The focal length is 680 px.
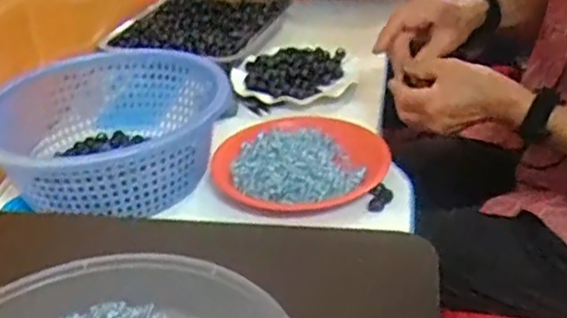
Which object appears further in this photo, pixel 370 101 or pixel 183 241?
pixel 370 101

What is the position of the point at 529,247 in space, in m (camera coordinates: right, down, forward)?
(0.281, 0.101, 0.787)

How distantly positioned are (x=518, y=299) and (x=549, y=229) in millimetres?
90

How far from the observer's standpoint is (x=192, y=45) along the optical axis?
1051mm

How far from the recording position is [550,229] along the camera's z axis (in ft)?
2.56

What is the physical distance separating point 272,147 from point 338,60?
308 mm

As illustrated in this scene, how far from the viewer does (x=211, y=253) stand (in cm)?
54.0

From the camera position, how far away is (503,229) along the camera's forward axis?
31.83 inches

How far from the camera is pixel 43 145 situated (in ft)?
2.80

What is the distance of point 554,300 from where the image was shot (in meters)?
0.78

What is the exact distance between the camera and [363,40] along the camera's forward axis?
1162 mm

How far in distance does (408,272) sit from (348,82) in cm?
51.9

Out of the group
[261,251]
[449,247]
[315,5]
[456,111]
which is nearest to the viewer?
[261,251]

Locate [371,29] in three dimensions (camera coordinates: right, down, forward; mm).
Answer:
(148, -220, 1152)

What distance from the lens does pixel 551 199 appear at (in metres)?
0.79

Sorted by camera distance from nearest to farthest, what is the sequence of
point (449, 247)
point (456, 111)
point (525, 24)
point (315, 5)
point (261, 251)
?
point (261, 251) < point (456, 111) < point (449, 247) < point (525, 24) < point (315, 5)

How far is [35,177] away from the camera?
2.221ft

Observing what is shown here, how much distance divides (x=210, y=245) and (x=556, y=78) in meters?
0.53

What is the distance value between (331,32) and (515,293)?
0.60m

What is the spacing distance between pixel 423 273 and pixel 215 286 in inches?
6.43

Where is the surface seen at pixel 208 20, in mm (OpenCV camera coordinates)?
(-138, -254, 1247)

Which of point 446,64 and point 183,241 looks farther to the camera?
point 446,64

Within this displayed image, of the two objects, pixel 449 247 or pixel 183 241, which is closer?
pixel 183 241
